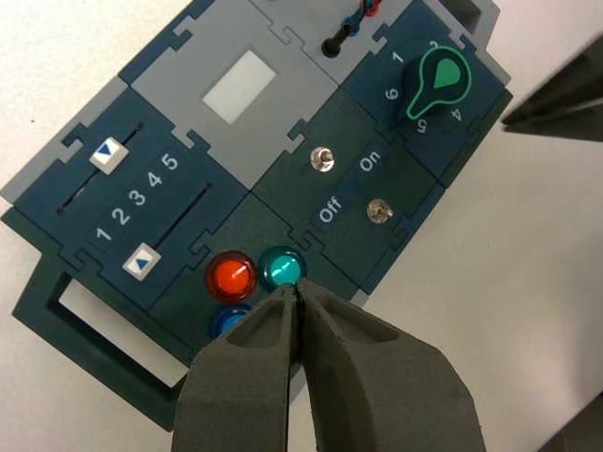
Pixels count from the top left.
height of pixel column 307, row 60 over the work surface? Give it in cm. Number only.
8.6

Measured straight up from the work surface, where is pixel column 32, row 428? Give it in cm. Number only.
0.0

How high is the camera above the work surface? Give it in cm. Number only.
34.5

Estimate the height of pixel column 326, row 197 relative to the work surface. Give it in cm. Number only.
8.7

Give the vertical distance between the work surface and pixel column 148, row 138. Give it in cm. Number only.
8.7

